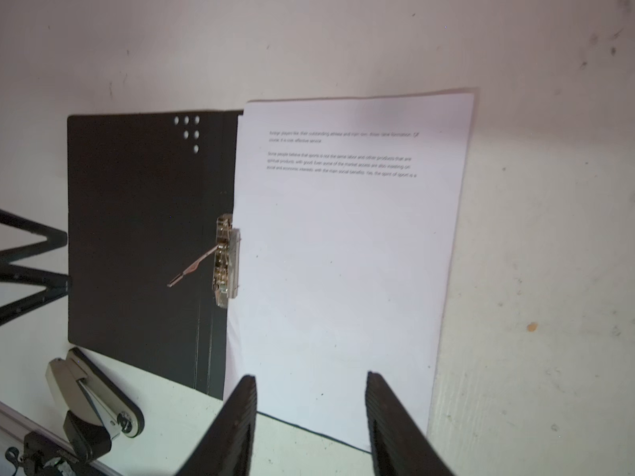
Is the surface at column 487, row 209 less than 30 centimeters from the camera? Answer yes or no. Yes.
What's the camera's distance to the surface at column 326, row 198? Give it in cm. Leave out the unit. 25.9
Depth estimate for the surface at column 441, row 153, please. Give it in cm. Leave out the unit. 22.7
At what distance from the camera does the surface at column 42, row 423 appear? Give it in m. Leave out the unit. 0.420
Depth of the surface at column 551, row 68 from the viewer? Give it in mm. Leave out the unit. 205
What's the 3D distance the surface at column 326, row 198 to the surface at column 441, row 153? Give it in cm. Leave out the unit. 10.5
